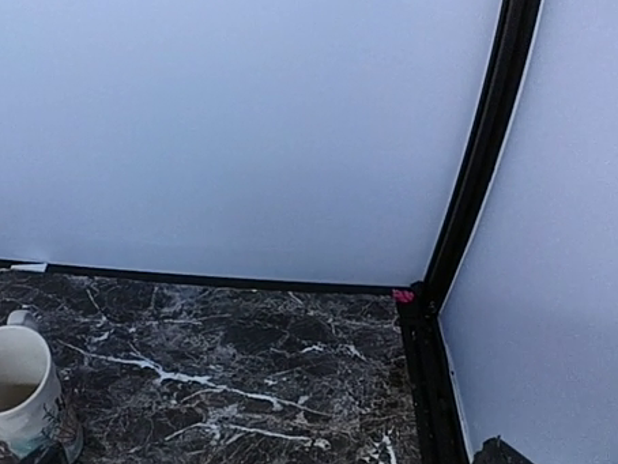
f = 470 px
**Is the spot at (291, 242) set back farther from the camera than the spot at (173, 29)? Yes or no?**
Yes

**the depth at the spot at (566, 234)?**
14.5 in

**Tell me how far into the scene the spot at (527, 172) sits, measured from the camera.**
17.6 in

